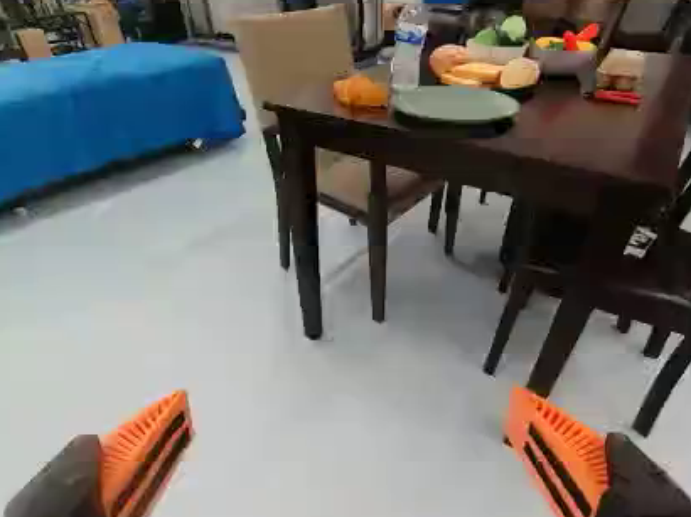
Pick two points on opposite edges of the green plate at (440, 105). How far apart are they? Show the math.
Actual span ≈ 25.5 cm
Opposite edges: (393, 105), (519, 105)
Apparent span = 519 - 393 = 126 px
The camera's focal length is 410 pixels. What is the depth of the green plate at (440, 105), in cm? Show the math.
Distance from the camera = focal length · actual span / apparent span = 410 · 25.5 / 126 = 83.0 cm
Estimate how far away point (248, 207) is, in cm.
210.7
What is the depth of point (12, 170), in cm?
186.2
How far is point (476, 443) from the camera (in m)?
1.10
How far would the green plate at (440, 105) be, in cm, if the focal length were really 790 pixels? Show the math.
Distance from the camera = focal length · actual span / apparent span = 790 · 25.5 / 126 = 159.9 cm
